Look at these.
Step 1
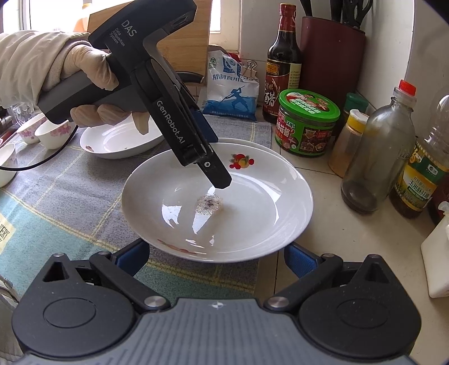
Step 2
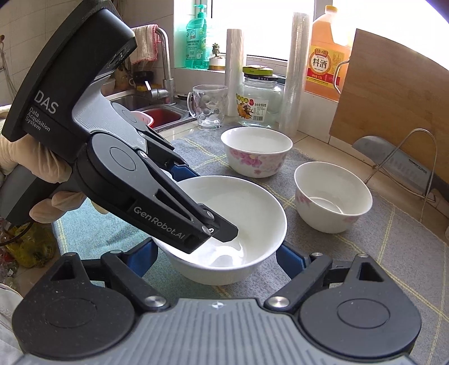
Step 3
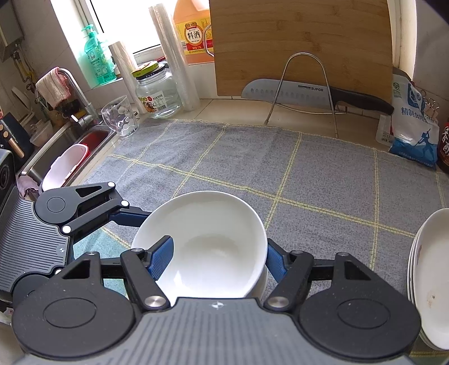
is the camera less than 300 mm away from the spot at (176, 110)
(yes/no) no
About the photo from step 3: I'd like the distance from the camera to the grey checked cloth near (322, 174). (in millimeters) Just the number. 292
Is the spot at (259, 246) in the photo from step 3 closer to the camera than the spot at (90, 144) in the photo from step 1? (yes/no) yes
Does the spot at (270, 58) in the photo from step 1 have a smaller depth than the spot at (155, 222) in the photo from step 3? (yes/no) no
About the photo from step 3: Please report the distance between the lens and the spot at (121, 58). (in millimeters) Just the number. 451
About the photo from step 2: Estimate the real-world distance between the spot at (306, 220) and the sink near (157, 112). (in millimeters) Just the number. 577
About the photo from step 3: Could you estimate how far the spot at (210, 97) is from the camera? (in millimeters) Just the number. 535
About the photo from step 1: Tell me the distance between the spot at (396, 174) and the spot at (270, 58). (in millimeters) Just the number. 287
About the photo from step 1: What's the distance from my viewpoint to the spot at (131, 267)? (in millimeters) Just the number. 102
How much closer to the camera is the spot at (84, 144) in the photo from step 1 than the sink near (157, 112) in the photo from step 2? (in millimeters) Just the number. 334
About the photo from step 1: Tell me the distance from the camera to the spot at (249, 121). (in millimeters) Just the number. 389
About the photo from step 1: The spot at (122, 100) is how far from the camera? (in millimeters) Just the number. 173
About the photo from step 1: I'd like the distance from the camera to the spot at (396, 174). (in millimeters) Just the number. 172
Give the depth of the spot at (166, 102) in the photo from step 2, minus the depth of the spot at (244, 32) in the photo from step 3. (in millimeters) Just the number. 348
